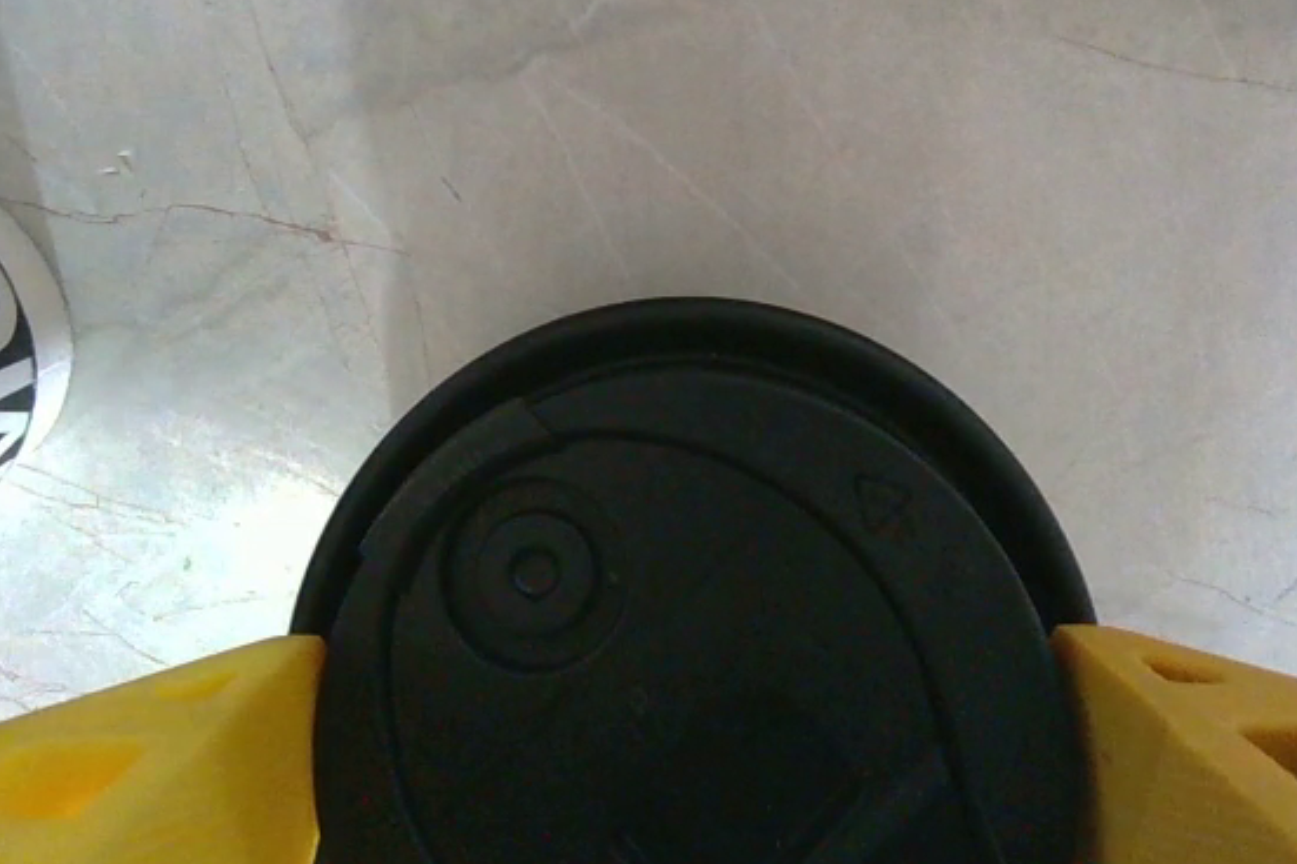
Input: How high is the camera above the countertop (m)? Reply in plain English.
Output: The camera is at 0.15 metres.
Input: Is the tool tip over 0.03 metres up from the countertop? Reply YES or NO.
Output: YES.
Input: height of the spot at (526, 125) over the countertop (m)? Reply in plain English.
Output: Its height is 0.00 metres.
